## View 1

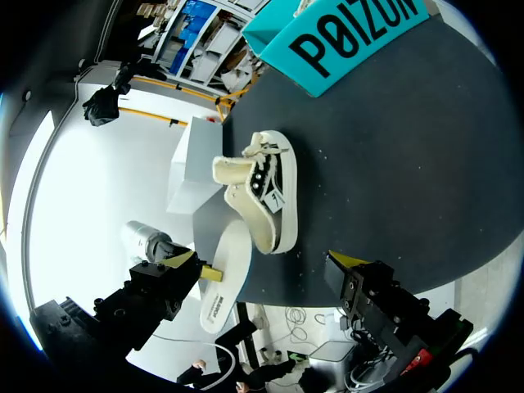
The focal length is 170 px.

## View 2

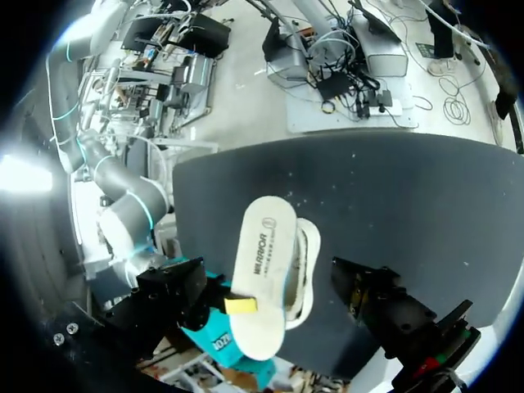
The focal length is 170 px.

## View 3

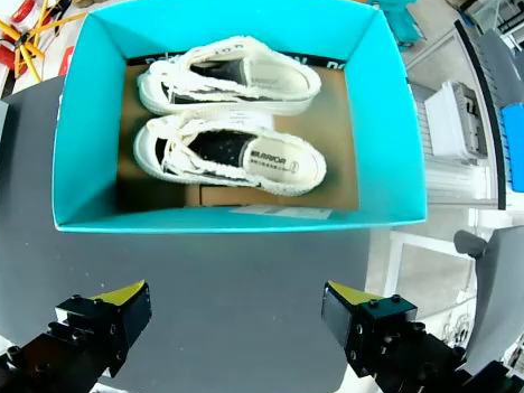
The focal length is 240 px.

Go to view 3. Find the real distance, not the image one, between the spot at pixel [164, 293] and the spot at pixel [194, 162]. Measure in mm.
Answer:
225 millimeters.
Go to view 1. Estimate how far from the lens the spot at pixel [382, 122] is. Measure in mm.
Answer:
203 millimeters.
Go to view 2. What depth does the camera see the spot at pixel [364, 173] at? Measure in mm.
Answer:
247 millimeters.
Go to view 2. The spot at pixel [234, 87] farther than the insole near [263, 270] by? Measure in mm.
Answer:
1190 millimeters.
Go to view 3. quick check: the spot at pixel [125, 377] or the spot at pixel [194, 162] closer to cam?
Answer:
The spot at pixel [194, 162].
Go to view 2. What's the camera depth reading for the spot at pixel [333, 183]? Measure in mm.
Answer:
280 millimeters.
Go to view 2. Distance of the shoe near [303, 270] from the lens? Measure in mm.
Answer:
265 millimeters.
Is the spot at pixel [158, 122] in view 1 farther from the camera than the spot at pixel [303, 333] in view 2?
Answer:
Yes.
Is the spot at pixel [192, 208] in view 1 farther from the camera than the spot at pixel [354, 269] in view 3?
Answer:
Yes.
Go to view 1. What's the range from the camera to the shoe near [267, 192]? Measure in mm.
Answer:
298 millimeters.
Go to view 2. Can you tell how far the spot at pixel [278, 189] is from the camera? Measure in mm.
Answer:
349 millimeters.
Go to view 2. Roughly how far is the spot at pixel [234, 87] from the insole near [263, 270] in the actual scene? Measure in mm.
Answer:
1694 millimeters.
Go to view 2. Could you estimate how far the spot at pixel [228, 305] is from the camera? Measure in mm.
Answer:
183 millimeters.
